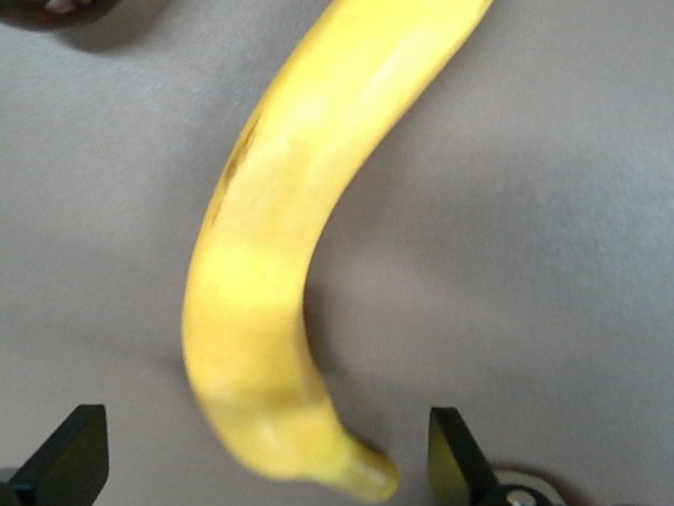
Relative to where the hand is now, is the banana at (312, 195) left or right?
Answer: Going by the photo, right.
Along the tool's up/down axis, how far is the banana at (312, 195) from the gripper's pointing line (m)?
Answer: Shift 0.072 m up to line up.
